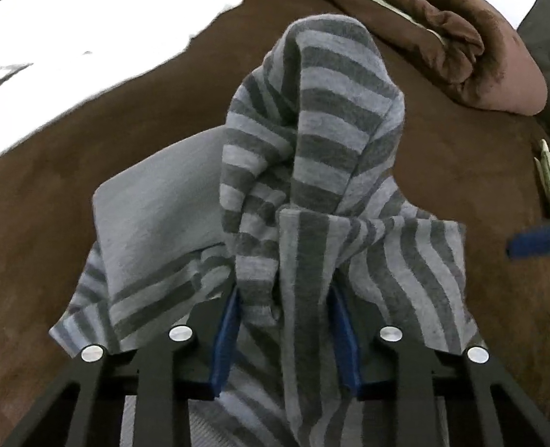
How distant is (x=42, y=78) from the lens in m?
0.242

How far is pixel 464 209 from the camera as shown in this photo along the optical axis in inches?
13.07

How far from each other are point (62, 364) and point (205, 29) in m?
0.470

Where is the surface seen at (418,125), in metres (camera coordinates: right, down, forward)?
(0.217, -0.146, 0.397)

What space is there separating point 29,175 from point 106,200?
0.129 meters

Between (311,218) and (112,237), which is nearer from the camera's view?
(311,218)

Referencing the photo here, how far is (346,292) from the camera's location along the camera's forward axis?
101 mm

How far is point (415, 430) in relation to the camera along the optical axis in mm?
45

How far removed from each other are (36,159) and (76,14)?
32.1 cm

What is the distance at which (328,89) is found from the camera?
0.088m

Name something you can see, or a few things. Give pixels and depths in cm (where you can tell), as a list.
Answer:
- white garment (94, 33): 30.3 cm
- brown bed cover (11, 252)
- grey striped garment (318, 155): 9.6 cm
- rolled brown blanket (415, 9): 45.8 cm

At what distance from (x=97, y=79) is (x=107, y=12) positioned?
0.655 feet

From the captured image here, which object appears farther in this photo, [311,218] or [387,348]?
[311,218]

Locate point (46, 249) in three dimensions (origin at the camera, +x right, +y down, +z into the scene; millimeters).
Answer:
(-180, 24, 185)

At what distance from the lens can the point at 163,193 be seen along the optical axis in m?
0.169

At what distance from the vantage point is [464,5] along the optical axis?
1.268ft

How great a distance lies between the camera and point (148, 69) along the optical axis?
0.308 metres

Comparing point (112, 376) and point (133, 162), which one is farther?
point (133, 162)
